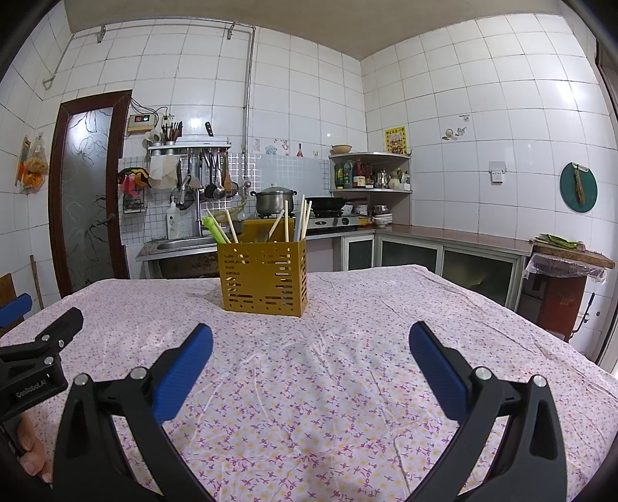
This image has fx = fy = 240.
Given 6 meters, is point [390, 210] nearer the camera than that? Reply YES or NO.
YES
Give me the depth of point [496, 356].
The depth of point [496, 356] is 0.22 meters.
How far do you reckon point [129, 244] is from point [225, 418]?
The distance from point [129, 244] to point [225, 418] is 1.63 meters.
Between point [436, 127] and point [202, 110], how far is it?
The distance separating point [202, 110] and point [436, 127] is roughly 1.91 meters.
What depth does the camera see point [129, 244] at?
Seen from the camera, point [129, 244] lies at a depth of 1.30 meters.
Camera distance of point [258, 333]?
Point [258, 333] sits 0.35 meters from the camera.
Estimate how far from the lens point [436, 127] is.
The depth of point [436, 127] is 1.64 meters.
